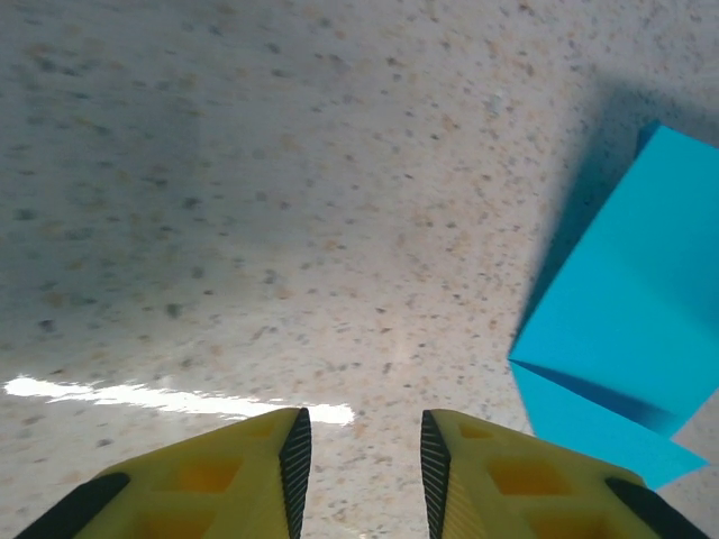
The approach-axis offset between the TCP and the paper at (629, 326) is 8cm.
Centering the tool tip on the paper at (629, 326) calls for a sideways translation of 11cm to the right.
